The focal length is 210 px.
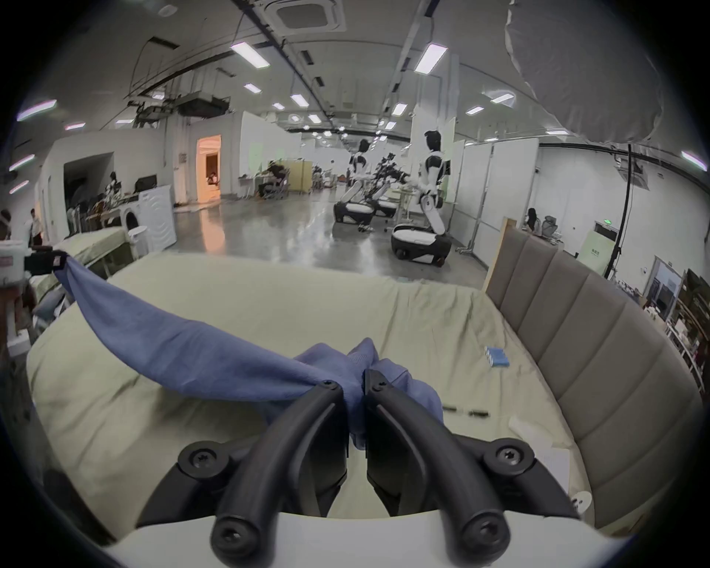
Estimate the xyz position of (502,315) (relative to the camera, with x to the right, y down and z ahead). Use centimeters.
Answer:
(60.9, 12.6, 72.5)

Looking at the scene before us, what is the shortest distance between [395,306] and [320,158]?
23.751 ft

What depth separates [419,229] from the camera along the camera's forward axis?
8.020 ft

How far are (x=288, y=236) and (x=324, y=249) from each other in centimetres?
68.1

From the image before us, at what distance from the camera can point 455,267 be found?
243.6 cm

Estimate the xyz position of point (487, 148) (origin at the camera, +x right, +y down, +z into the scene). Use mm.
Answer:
(1975, -2026, 2307)

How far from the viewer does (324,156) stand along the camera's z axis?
6.298 meters

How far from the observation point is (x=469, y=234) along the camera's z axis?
3.006 m

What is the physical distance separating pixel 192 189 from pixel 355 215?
21.073ft

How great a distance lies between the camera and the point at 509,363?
19.49 inches

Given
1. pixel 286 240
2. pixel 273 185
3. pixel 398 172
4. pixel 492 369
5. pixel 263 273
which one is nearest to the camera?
pixel 492 369

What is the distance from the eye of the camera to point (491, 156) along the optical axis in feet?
7.337

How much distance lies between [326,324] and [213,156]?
27.354ft

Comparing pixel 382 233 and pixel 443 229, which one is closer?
pixel 443 229

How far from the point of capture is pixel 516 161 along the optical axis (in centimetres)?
172.5

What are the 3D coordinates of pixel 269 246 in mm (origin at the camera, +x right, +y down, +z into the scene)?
(-1073, -478, 2480)

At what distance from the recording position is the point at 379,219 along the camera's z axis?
174.43 inches

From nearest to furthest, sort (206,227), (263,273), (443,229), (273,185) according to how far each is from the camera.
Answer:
(263,273) < (443,229) < (206,227) < (273,185)

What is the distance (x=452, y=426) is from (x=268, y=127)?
891.6 centimetres

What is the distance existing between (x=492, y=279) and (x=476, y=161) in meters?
3.003

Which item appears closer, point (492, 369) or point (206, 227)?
point (492, 369)

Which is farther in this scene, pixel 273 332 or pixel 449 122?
pixel 449 122

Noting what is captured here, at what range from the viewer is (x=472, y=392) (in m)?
0.417
